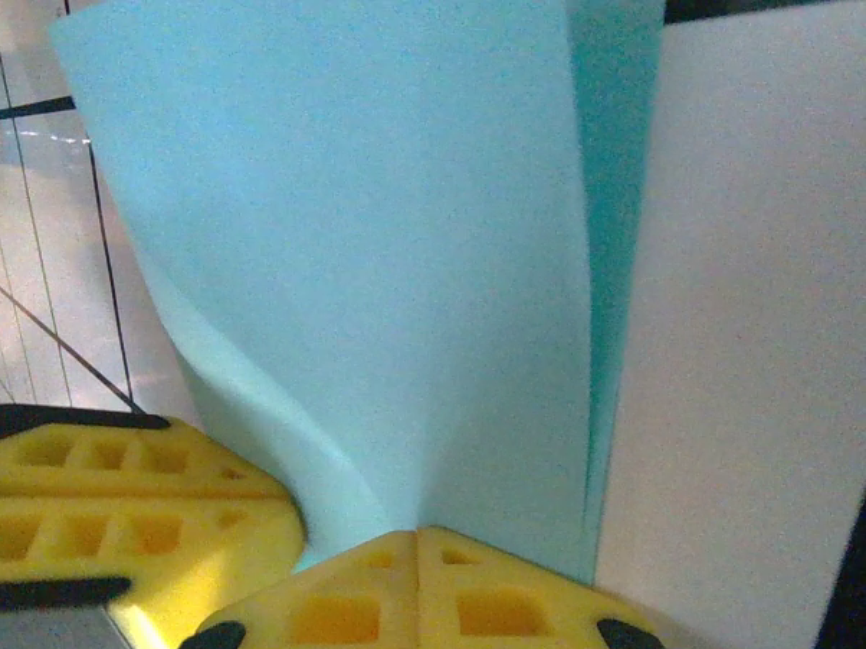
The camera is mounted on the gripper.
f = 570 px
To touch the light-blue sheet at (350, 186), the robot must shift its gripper 0.4 in left, 2.3 in up and 0.4 in forward.
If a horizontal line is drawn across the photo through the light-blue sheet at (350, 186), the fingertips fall below it.
